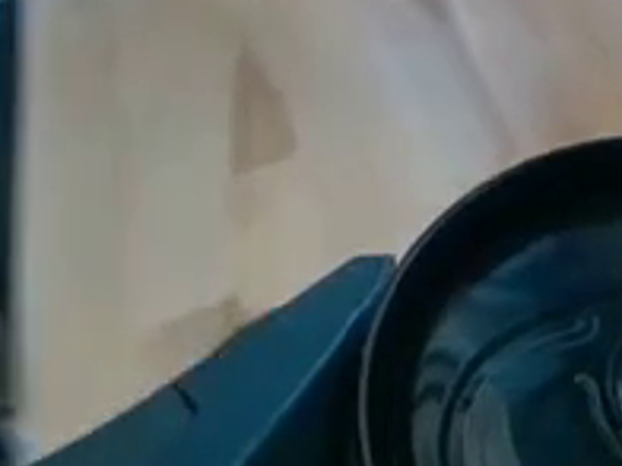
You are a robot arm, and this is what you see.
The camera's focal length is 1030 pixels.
(1) Depth estimate for the point at x=236, y=448, please.
Solution: 7.2 cm.
(2) Looking at this photo, what's the depth of the point at x=179, y=109?
Solution: 50.6 cm.
(3) In this picture, how far from the camera is the point at x=607, y=213?
Solution: 9.6 cm.
(4) Tell me the distance from the viewpoint to the point at x=7, y=318.
Solution: 45.0 cm.
